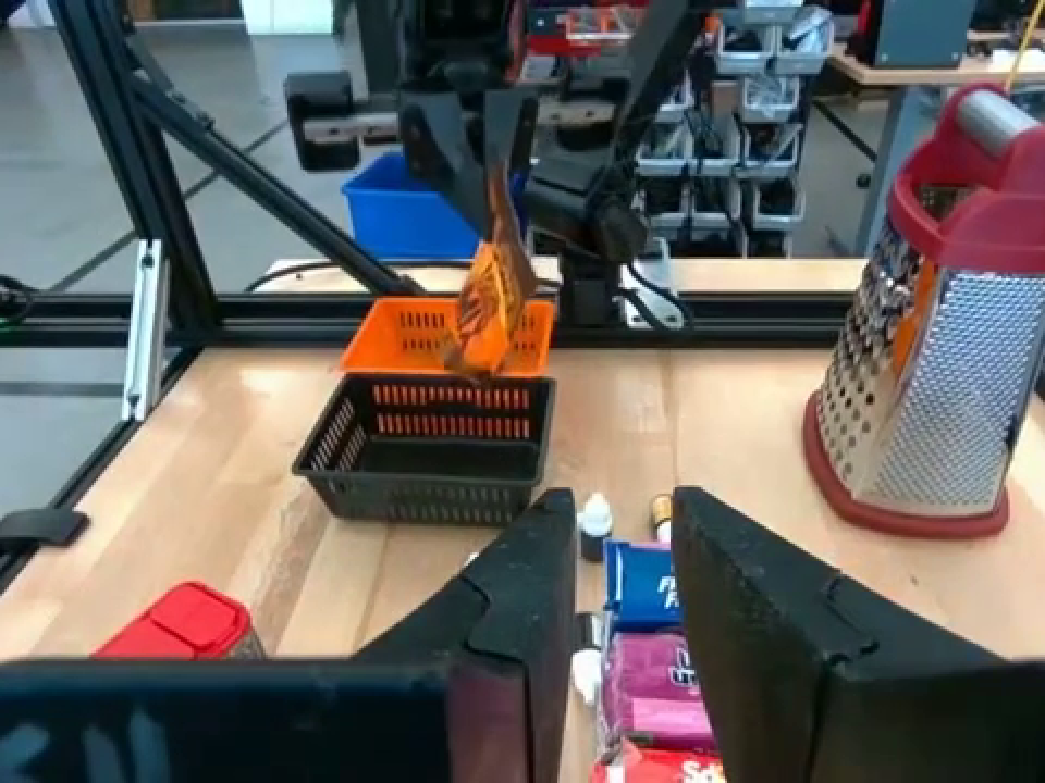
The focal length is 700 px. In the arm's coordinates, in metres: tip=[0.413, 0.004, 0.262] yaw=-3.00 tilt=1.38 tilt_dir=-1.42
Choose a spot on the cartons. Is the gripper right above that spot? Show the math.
Cartons: pixel (647, 651)
Spot straight below the gripper: below the picture
Offset right in the picture ~ 0.020 m
Offset up in the picture ~ 0.082 m
Picture right, in the arm's axes = (cos(yaw), sin(yaw)) = (cos(-3.00), sin(-3.00)) = (-0.990, -0.141)
Picture up, in the arm's axes = (-sin(yaw), cos(yaw)) = (0.141, -0.990)
Move = offset right * picture right + offset up * picture up = 0.020 * (-0.990, -0.141) + 0.082 * (0.141, -0.990) = (-0.008, -0.084) m
Goal = tip + move = (0.413, 0.004) + (-0.008, -0.084) = (0.405, -0.080) m
Length of the move = sqrt((-0.008)**2 + (-0.084)**2) = 0.084 m
Lined up (within 0.02 m)? 0.084 >= 0.02, so no
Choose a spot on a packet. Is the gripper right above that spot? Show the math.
Packet: pixel (490, 305)
Spot straight below the gripper: below the picture
Offset right in the picture ~ -0.044 m
Offset up in the picture ~ 0.250 m
Picture right, in the arm's axes = (cos(yaw), sin(yaw)) = (cos(-3.00), sin(-3.00)) = (-0.990, -0.141)
Picture up, in the arm's axes = (-sin(yaw), cos(yaw)) = (0.141, -0.990)
Move = offset right * picture right + offset up * picture up = -0.044 * (-0.990, -0.141) + 0.250 * (0.141, -0.990) = (0.079, -0.241) m
Goal = tip + move = (0.413, 0.004) + (0.079, -0.241) = (0.492, -0.237) m
Length of the move = sqrt(0.079**2 + (-0.241)**2) = 0.254 m
Lined up (within 0.02 m)? 0.254 >= 0.02, so no
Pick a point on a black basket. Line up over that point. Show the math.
Black basket: pixel (432, 444)
Spot straight below the gripper: below the picture
Offset right in the picture ~ -0.107 m
Offset up in the picture ~ 0.348 m
Picture right, in the arm's axes = (cos(yaw), sin(yaw)) = (cos(-3.00), sin(-3.00)) = (-0.990, -0.141)
Picture up, in the arm's axes = (-sin(yaw), cos(yaw)) = (0.141, -0.990)
Move = offset right * picture right + offset up * picture up = -0.107 * (-0.990, -0.141) + 0.348 * (0.141, -0.990) = (0.155, -0.329) m
Goal = tip + move = (0.413, 0.004) + (0.155, -0.329) = (0.568, -0.325) m
Length of the move = sqrt(0.155**2 + (-0.329)**2) = 0.364 m
Lined up before moving (within 0.02 m)? 0.364 >= 0.02, so no
